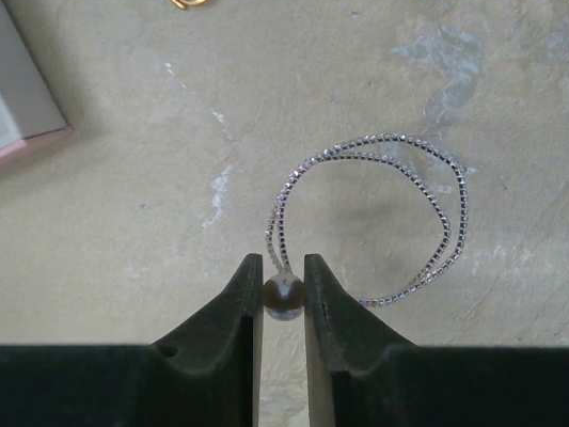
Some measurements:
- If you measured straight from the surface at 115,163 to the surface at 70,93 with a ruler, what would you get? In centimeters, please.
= 3.4
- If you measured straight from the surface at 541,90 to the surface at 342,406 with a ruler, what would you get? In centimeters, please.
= 15.7
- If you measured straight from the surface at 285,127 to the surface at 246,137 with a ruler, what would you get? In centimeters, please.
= 1.7
